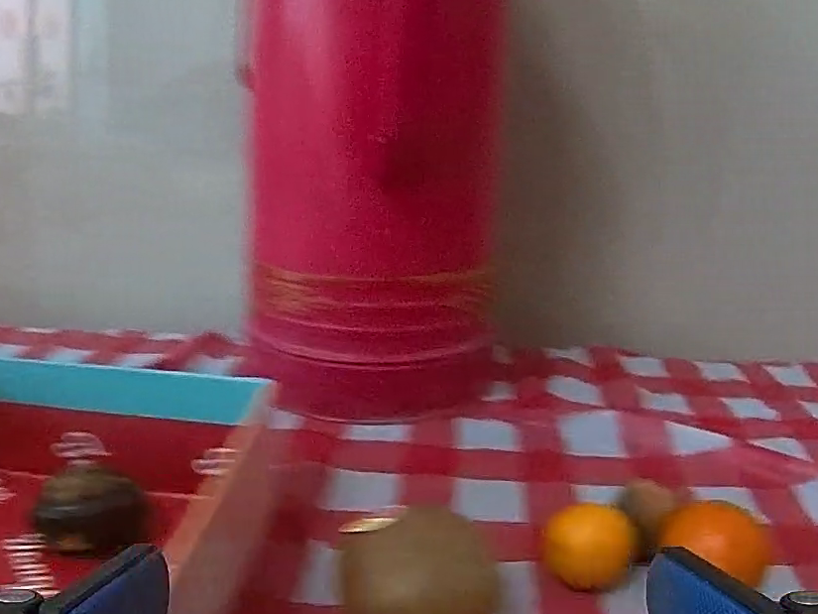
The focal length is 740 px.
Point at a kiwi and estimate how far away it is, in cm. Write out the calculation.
Pixel: (418, 580)
Endpoints: (341, 595), (501, 575)
Size in pixels = √((501 - 341)² + (595 - 575)²) = 161 px
Physical size ≈ 5.0 cm
Depth = focal length · physical size / size in pixels = 740 · 5.0 / 161 = 23.0 cm
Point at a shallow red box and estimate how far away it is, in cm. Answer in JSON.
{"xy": [211, 530], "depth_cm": 20.8}
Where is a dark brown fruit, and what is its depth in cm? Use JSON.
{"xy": [82, 507], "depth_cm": 25.2}
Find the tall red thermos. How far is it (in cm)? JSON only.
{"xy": [377, 107], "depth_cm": 33.1}
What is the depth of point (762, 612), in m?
0.094
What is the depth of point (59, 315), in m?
0.549
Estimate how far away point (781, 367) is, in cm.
48.2
